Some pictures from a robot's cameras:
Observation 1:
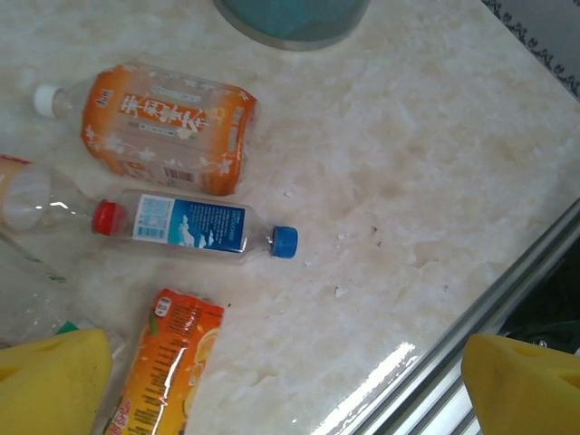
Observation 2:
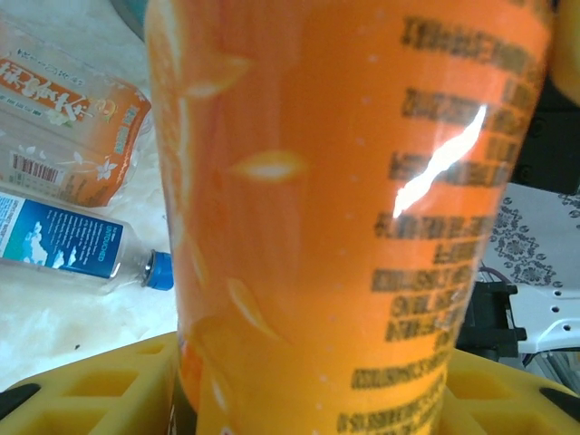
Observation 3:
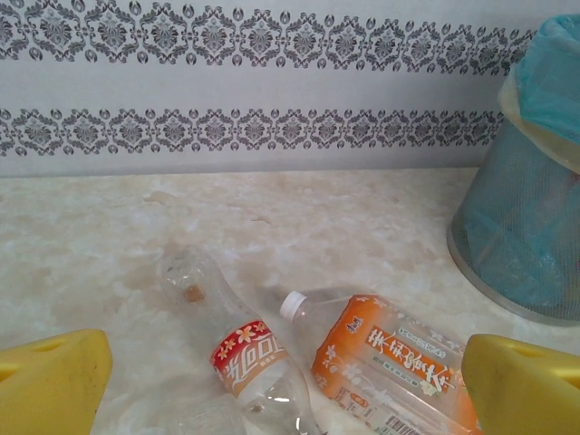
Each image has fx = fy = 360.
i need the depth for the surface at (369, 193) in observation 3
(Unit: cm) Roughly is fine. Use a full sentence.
The distance from the camera to the surface at (369, 193) in observation 3 is 58 centimetres.

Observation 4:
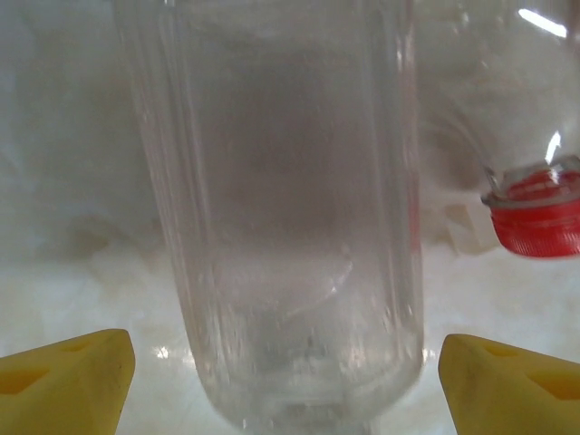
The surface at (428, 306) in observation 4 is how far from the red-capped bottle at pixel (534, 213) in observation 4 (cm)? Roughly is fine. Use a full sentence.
The straight-line distance between the red-capped bottle at pixel (534, 213) in observation 4 and the surface at (428, 306) in observation 4 is 6 centimetres.

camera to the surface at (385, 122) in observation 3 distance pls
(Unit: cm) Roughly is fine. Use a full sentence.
The distance from the camera to the surface at (385, 122) in observation 3 is 59 centimetres.

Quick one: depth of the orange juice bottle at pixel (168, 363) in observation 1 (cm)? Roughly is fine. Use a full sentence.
The orange juice bottle at pixel (168, 363) in observation 1 lies at roughly 27 centimetres from the camera.

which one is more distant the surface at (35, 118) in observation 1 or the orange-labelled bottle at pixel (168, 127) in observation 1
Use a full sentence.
Comparing how far the surface at (35, 118) in observation 1 and the orange-labelled bottle at pixel (168, 127) in observation 1 are from the camera, the farther is the surface at (35, 118) in observation 1.

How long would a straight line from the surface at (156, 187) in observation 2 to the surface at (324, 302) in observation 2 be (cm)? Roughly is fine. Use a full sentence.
The real-world distance between the surface at (156, 187) in observation 2 and the surface at (324, 302) in observation 2 is approximately 33 centimetres.

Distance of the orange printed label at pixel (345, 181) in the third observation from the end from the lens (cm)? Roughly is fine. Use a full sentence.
Looking through the camera, the orange printed label at pixel (345, 181) in the third observation from the end is about 5 centimetres away.

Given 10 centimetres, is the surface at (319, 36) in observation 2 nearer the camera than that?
yes

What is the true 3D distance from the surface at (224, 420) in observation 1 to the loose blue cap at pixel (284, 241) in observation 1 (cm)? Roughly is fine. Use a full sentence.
The straight-line distance between the surface at (224, 420) in observation 1 and the loose blue cap at pixel (284, 241) in observation 1 is 17 centimetres.

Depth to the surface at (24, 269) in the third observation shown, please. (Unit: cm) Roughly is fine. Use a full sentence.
The z-distance from the camera to the surface at (24, 269) in the third observation shown is 41 centimetres.

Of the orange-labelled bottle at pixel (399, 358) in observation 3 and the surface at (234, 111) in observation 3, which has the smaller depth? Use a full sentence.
Of the orange-labelled bottle at pixel (399, 358) in observation 3 and the surface at (234, 111) in observation 3, the shallower in depth is the orange-labelled bottle at pixel (399, 358) in observation 3.

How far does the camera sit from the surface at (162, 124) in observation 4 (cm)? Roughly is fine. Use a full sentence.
From the lens, the surface at (162, 124) in observation 4 is about 12 centimetres away.

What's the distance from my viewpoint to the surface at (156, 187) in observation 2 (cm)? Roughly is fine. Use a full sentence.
The z-distance from the camera to the surface at (156, 187) in observation 2 is 35 centimetres.

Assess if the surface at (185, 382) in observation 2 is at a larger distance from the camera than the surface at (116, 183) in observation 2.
no

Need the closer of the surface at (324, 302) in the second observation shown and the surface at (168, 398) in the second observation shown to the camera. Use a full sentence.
Of the surface at (168, 398) in the second observation shown and the surface at (324, 302) in the second observation shown, the one nearer the lens is the surface at (324, 302) in the second observation shown.

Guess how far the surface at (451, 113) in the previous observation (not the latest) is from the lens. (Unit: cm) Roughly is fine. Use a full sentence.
The surface at (451, 113) in the previous observation (not the latest) has a depth from the camera of 61 centimetres.

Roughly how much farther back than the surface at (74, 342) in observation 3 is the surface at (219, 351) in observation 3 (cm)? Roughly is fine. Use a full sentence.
Measured from the camera, the surface at (219, 351) in observation 3 sits behind the surface at (74, 342) in observation 3 by 23 centimetres.

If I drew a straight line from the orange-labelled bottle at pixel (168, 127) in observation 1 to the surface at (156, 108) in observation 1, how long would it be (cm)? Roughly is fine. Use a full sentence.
The distance separating the orange-labelled bottle at pixel (168, 127) in observation 1 and the surface at (156, 108) in observation 1 is roughly 2 centimetres.

